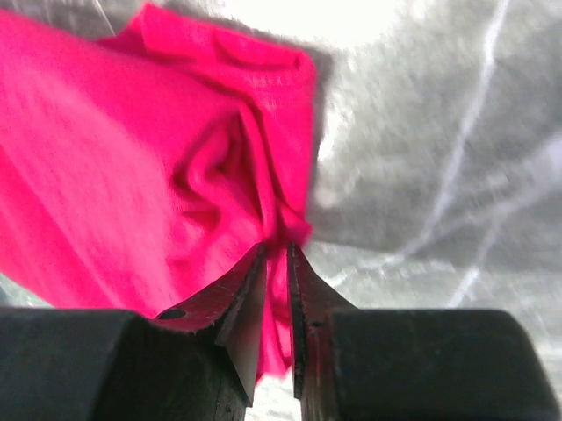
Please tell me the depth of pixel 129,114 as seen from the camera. ~11.0 centimeters.
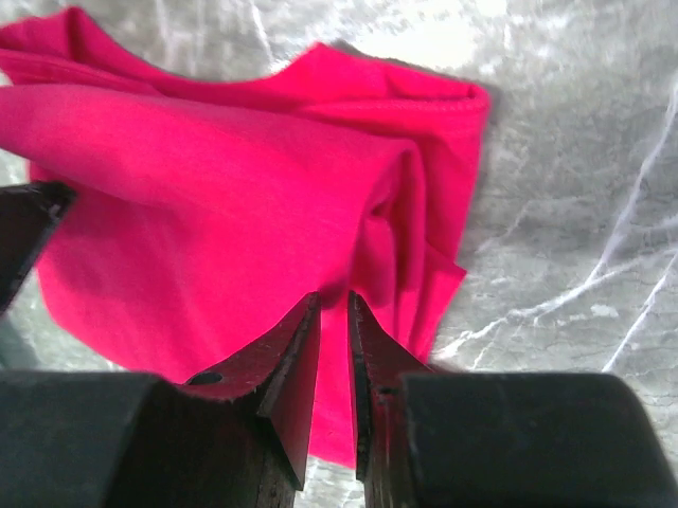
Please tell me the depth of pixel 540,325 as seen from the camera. ~17.1 centimeters.
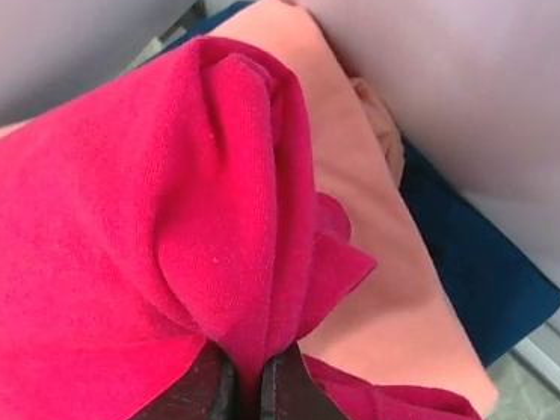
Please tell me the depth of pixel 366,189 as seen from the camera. ~24.7 centimeters.
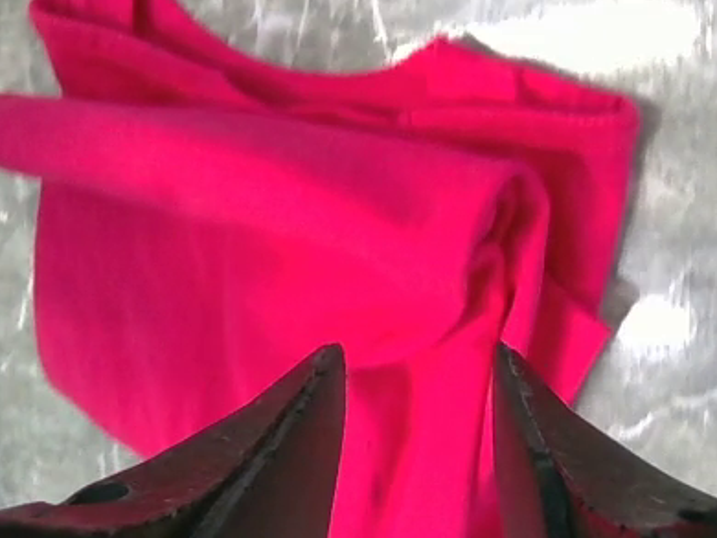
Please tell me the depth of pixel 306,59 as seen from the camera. ~25.9 centimeters.
